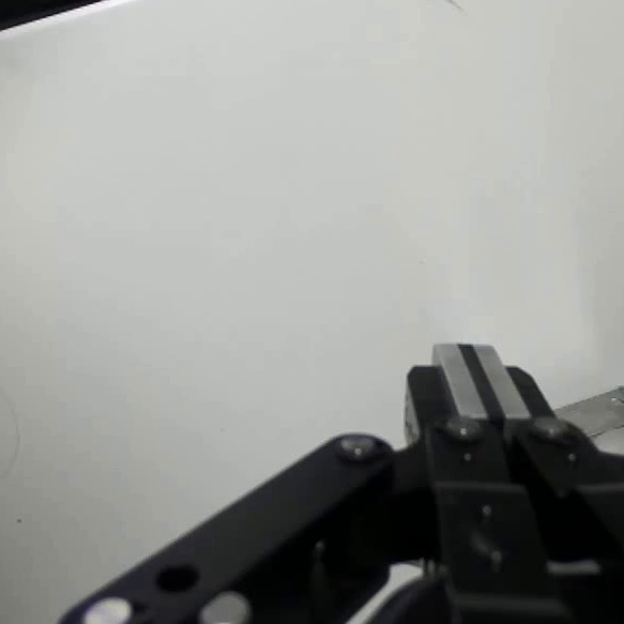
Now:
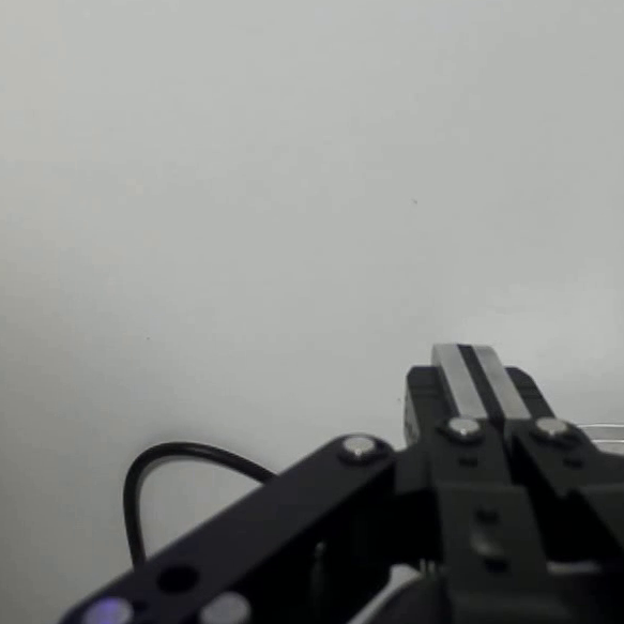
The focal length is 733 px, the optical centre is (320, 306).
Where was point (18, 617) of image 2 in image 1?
out of view
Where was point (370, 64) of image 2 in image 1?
[375, 169]
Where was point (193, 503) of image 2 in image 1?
hidden
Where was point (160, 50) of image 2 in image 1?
[217, 187]
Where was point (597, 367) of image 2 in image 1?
[572, 355]
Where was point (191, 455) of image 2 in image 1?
hidden
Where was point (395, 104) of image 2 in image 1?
[397, 193]
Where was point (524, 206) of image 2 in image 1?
[498, 247]
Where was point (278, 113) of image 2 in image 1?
[313, 217]
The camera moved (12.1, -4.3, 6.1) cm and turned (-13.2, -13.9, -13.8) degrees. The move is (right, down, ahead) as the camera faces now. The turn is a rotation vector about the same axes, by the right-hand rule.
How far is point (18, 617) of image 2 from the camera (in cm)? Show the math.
Match in image 1: out of view, so can't triangulate
Depth by eye: about 45.7 cm
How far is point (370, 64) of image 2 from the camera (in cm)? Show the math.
Match in image 1: (375, 169)
Lens distortion: small
With the camera's turn undone = (375, 169) rotated by (13.2, 13.9, 13.8) degrees = (630, 13)
Shift in x = 630 - 370 = 260 px
Pixels from centre = 630 - 320 = 310 px
Depth = (focal length * move right - pixels from centre * move ahead) / shift = (733 * 12.1 - 310 * 6.1) / 260 = (8869.3 - 1891) / 260 = 6978.3 / 260 = 26.8 cm
